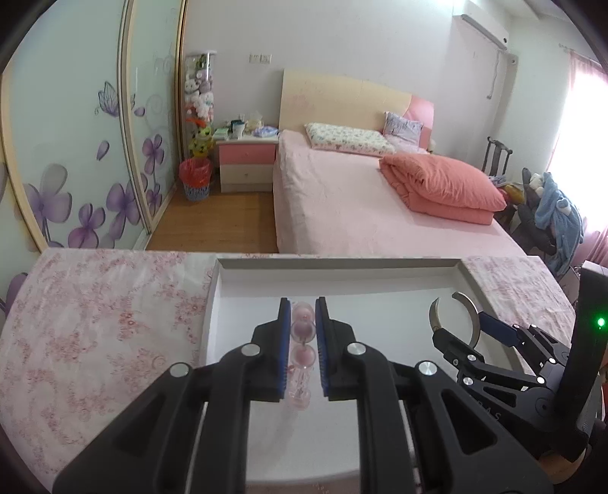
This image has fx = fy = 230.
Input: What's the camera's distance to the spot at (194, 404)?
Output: 5.5 cm
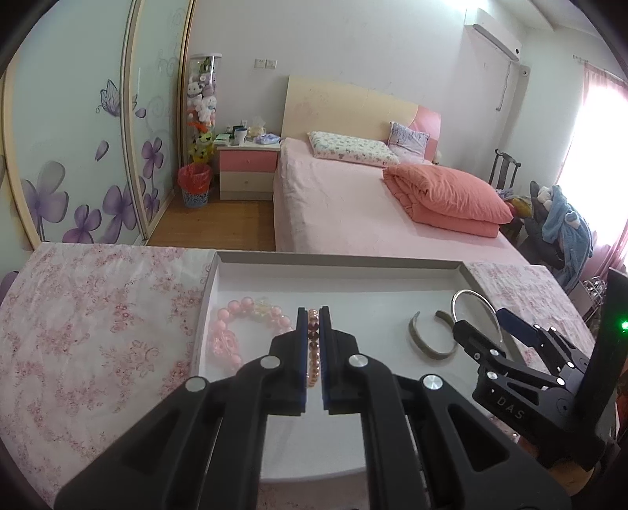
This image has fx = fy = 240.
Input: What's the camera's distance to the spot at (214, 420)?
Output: 5.8 cm
